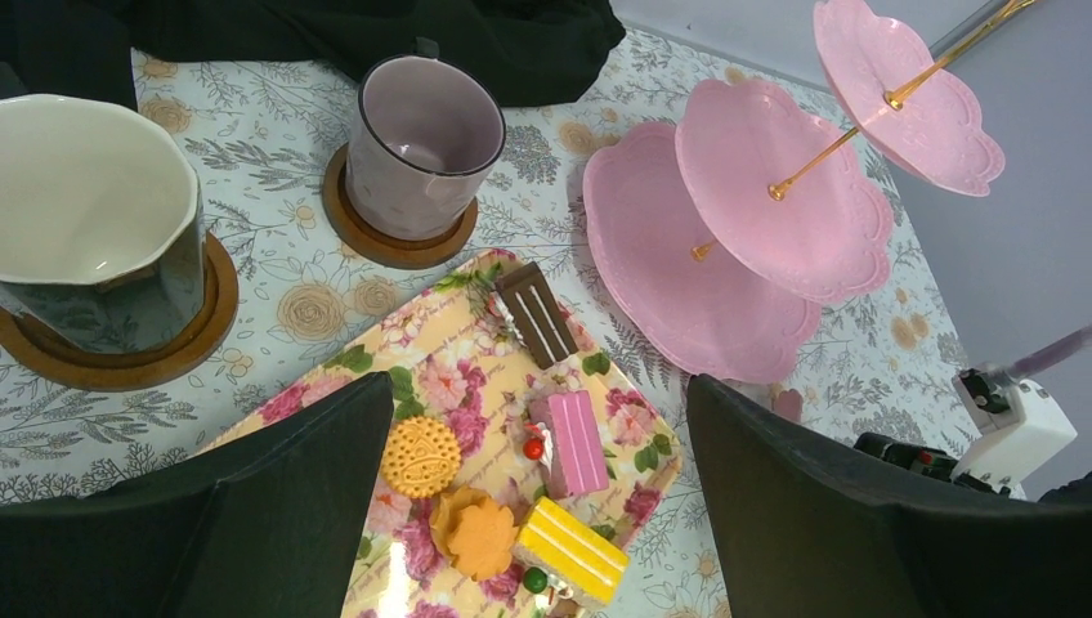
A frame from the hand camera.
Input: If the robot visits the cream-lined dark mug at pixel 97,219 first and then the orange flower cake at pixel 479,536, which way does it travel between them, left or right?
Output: right
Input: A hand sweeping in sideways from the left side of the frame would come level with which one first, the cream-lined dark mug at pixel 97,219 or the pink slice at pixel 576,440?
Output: the cream-lined dark mug
